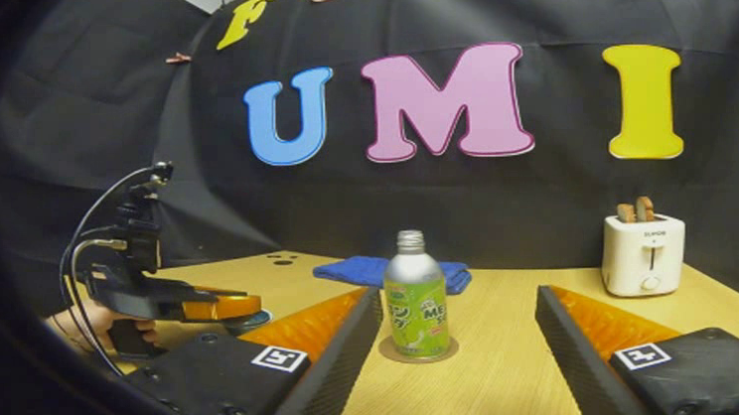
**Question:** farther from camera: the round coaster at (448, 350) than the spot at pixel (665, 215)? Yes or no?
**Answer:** No.

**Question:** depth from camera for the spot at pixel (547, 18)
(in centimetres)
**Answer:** It's about 58.6 cm away.

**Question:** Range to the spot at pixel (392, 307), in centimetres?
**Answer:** The spot at pixel (392, 307) sits about 37.1 cm away.

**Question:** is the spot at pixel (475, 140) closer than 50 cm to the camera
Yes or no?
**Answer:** No.

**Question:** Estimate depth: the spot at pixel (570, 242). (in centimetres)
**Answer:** Roughly 63.9 cm.

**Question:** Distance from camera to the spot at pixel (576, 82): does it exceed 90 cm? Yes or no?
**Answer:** No.

